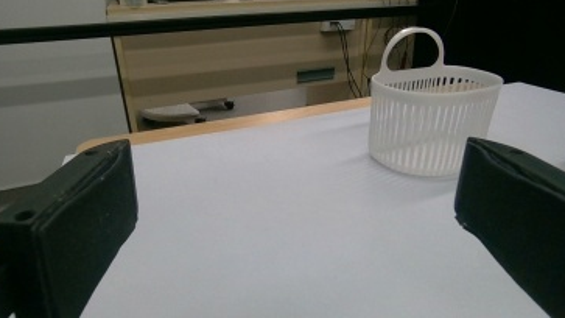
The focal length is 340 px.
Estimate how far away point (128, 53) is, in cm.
136.3
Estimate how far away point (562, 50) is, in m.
1.214
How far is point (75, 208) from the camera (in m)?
0.064
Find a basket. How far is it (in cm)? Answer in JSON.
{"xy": [433, 103], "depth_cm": 31.3}
